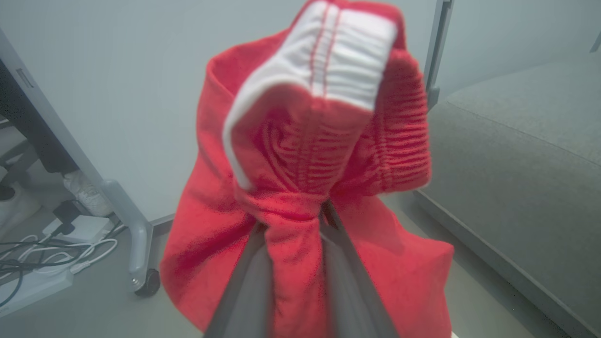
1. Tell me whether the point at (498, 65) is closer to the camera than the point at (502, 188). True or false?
False.
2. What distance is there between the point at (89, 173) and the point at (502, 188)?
That's roughly 82.6 centimeters.
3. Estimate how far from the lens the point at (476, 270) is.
The depth is 52.4 centimeters.
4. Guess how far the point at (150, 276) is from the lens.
The depth is 56.4 centimeters.
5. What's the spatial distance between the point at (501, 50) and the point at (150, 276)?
Somewhere around 134.1 centimeters.
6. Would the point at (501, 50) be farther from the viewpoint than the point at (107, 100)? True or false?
True.
